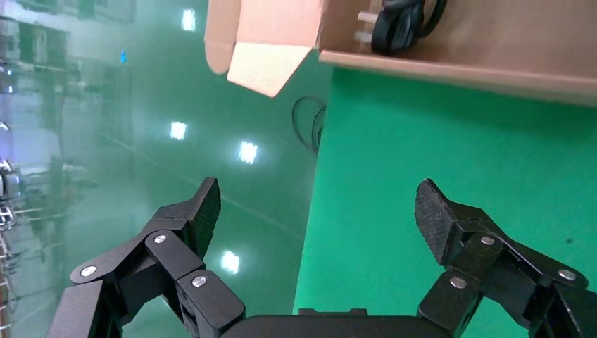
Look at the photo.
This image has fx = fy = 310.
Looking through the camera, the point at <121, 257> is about 0.099 m away.
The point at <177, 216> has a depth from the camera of 0.122 m.
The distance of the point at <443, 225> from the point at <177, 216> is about 0.108 m.
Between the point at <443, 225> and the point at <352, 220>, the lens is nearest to the point at <443, 225>.
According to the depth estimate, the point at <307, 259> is 0.329 m from the camera.
